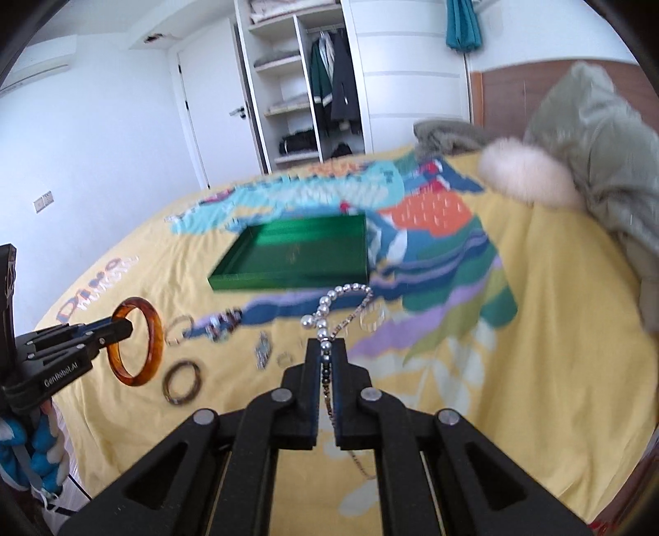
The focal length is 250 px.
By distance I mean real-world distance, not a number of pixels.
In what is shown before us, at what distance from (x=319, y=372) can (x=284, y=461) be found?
0.676ft

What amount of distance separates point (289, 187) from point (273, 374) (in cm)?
77.9

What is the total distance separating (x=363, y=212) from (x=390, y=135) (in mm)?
1162

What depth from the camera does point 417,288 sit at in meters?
0.369

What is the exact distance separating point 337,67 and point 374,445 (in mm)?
1830

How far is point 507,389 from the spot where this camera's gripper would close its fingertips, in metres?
0.186

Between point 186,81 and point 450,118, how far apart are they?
2472 mm

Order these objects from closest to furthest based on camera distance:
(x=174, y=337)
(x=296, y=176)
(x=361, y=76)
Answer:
(x=174, y=337)
(x=296, y=176)
(x=361, y=76)

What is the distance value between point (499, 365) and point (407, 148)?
1.231m

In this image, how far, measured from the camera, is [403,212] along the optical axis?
0.574m

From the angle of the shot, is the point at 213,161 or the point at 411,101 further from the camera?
the point at 213,161

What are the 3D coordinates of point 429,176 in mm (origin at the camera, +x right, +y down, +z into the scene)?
(320, -312, 694)

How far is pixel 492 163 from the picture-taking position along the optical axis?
0.416m

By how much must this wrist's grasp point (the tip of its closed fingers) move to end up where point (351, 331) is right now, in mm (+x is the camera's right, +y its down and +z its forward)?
(33, 38, 213)

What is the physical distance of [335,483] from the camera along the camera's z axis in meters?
0.189

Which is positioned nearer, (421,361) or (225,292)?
(421,361)

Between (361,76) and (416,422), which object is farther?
(361,76)

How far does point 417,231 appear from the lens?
19.13 inches

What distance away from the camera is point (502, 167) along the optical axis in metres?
0.382

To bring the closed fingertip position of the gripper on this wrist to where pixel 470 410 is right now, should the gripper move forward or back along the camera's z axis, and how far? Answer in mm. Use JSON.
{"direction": "forward", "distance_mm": 63}

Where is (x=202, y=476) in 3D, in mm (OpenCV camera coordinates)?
(-33, 52, 45)

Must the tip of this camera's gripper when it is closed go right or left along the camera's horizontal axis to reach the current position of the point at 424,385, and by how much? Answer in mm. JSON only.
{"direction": "right", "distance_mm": 107}

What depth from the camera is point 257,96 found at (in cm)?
139.5

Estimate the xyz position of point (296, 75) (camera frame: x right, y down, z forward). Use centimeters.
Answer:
(-24.9, -171.6, 163.3)

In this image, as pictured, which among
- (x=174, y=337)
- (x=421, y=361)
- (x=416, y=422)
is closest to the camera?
(x=416, y=422)

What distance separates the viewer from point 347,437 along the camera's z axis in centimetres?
6.4

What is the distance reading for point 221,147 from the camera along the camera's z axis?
2090 mm
